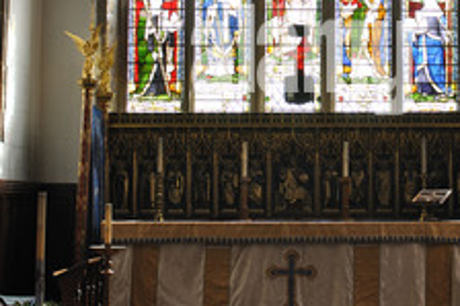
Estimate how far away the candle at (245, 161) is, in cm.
856.6
